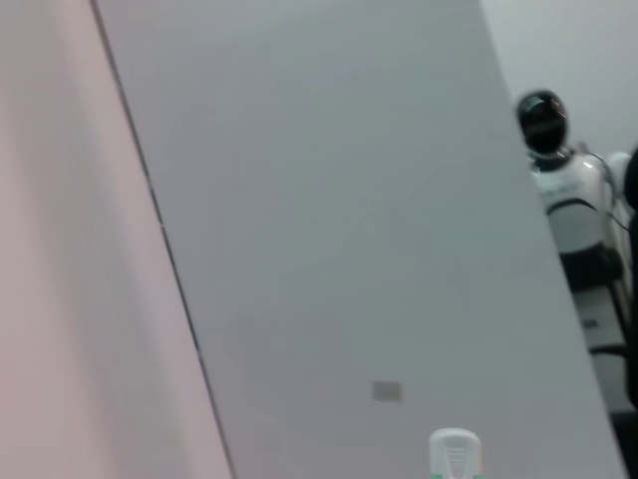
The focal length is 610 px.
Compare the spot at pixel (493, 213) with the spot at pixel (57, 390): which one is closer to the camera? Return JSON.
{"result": "spot at pixel (57, 390)"}
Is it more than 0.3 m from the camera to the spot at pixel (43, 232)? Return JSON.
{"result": true}
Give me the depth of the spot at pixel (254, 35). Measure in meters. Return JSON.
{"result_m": 0.636}
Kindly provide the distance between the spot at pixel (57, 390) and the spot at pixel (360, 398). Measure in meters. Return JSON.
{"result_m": 0.299}
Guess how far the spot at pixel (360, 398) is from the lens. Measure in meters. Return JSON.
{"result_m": 0.641}
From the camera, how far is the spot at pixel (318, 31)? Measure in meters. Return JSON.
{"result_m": 0.621}
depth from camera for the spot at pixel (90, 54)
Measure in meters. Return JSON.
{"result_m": 0.648}
